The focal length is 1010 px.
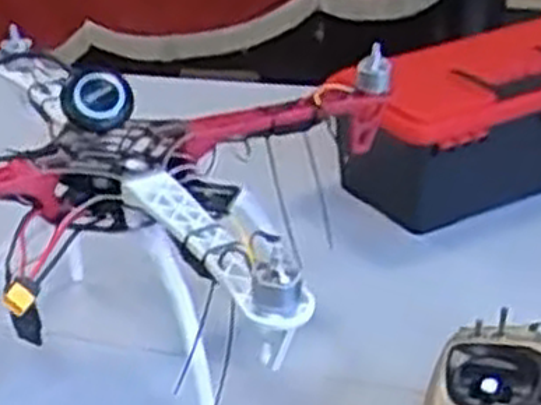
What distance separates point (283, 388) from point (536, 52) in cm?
42.5

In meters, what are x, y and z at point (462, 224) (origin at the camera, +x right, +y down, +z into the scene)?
(0.176, 0.020, 0.955)

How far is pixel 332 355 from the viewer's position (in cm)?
80.9

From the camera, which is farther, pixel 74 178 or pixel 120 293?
pixel 120 293

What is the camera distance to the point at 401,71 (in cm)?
99.4

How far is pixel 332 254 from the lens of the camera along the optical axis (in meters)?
0.895

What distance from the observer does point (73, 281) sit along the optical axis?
90.5 cm

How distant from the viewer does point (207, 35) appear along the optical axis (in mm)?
2537

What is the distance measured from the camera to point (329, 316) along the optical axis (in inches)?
33.31

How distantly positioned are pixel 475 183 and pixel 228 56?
5.476 feet

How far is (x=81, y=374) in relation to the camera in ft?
2.581

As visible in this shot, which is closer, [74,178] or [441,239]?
[74,178]

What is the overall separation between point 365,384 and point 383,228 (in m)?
0.227

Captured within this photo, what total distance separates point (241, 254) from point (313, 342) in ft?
0.852

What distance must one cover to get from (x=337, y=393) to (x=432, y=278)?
0.537 feet

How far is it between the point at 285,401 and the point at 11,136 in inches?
15.26

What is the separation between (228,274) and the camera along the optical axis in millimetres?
587

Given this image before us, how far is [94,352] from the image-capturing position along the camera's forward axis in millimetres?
814

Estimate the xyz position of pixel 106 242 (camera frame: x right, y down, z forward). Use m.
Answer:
(-0.145, 0.035, 0.884)

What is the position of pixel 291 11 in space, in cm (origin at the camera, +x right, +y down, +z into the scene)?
(4.7, -44.6, 239.3)
